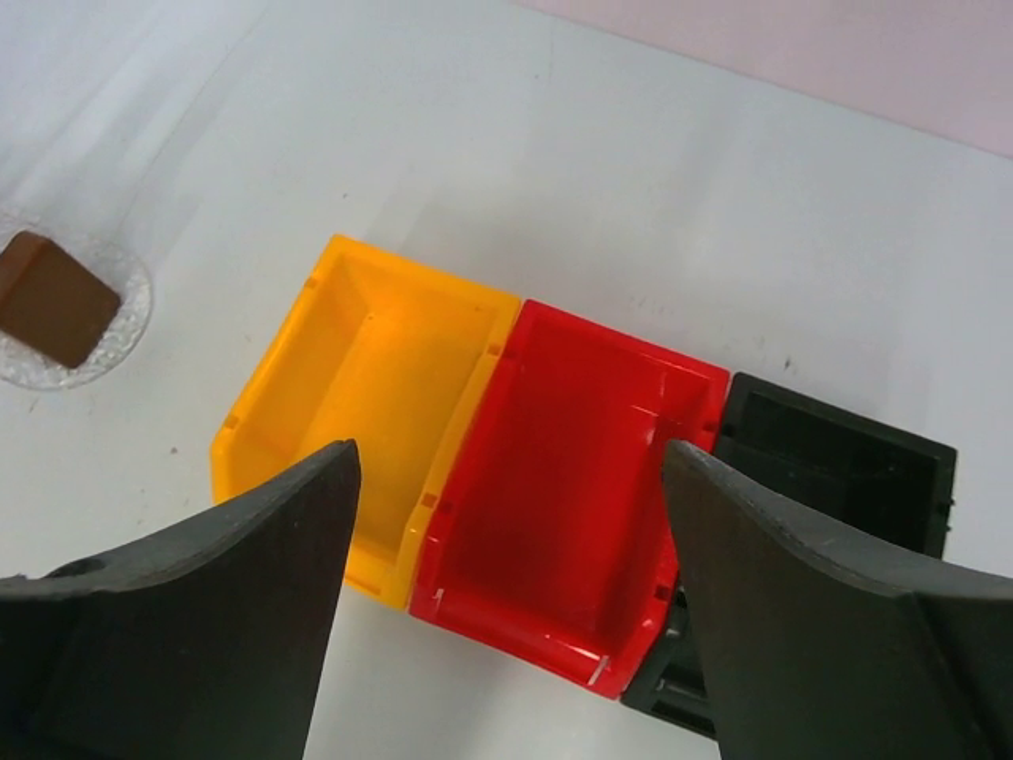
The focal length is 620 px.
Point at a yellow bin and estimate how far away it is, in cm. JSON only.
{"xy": [382, 357], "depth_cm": 41.8}
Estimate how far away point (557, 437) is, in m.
0.40
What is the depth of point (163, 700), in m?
0.07
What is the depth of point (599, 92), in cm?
50.0
